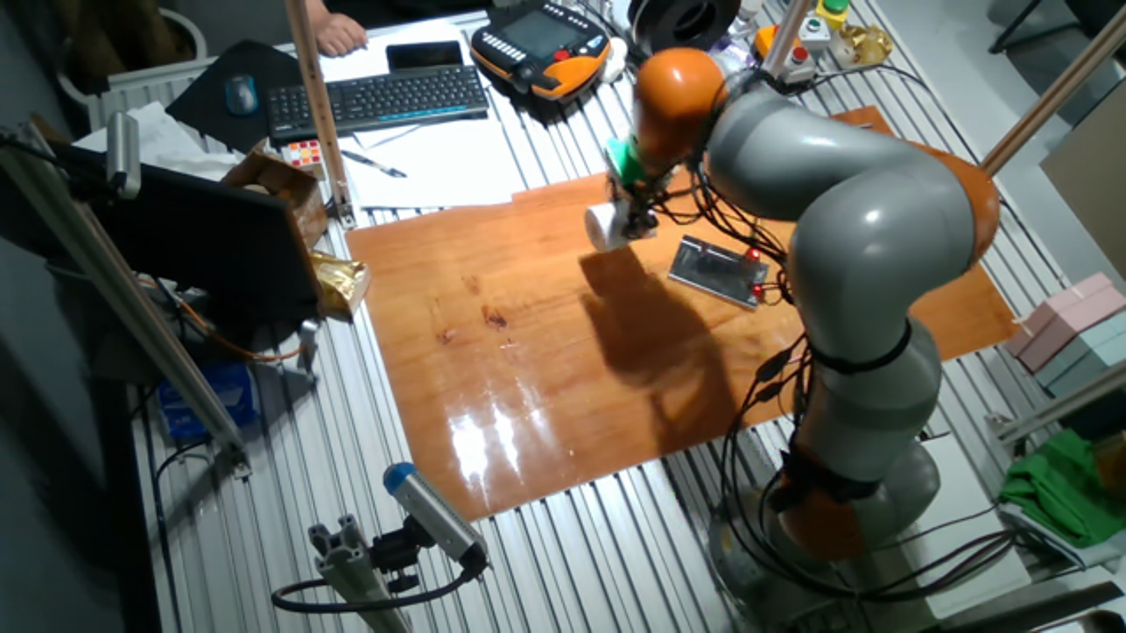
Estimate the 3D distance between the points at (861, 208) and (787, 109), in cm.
19.9
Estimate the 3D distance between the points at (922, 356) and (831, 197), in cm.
20.4
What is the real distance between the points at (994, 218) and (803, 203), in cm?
19.2
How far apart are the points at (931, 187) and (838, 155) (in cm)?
12.5
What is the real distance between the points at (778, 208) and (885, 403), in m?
0.24
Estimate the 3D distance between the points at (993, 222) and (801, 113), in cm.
23.4
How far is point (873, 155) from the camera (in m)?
0.83
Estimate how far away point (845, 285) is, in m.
0.75
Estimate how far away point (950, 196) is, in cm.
74.9
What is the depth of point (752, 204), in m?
0.92
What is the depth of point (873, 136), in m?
0.85
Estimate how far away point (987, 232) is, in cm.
77.1
